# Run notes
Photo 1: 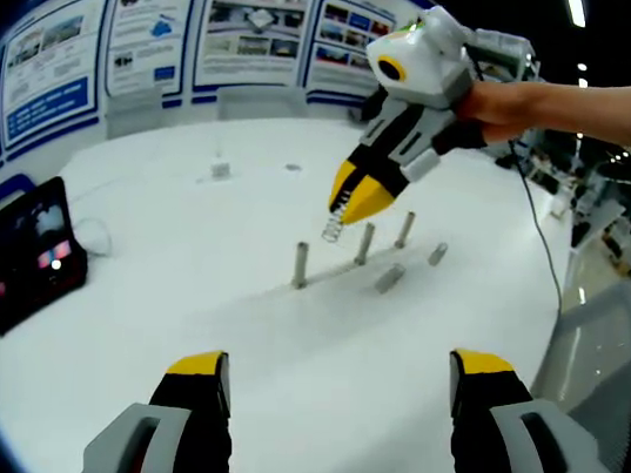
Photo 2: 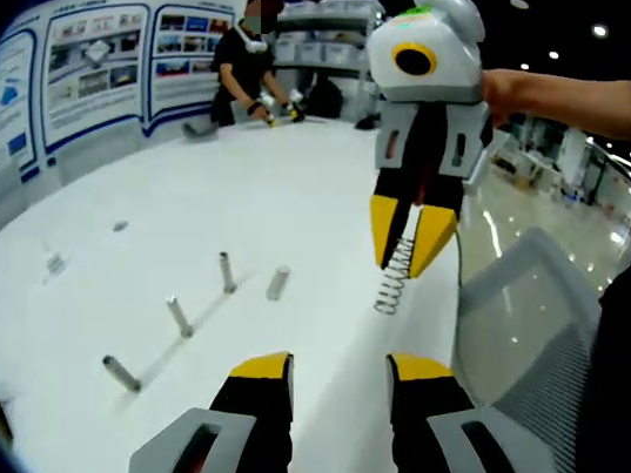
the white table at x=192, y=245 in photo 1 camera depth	304mm.
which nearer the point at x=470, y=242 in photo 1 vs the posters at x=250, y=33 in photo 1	The point at x=470, y=242 in photo 1.
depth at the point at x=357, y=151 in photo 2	949mm.
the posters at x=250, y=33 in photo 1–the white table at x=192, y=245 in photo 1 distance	2063mm.
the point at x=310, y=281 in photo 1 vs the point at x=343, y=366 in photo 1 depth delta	83mm.
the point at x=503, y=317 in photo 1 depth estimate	261mm.
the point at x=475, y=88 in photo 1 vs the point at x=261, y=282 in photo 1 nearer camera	The point at x=475, y=88 in photo 1.
